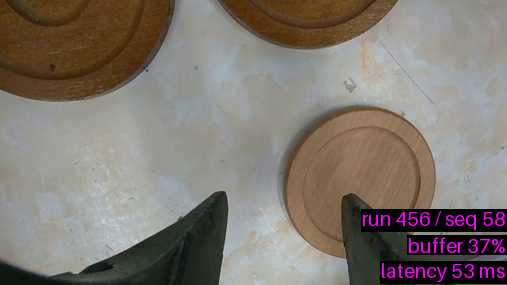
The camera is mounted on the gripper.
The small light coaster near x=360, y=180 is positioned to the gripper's right.
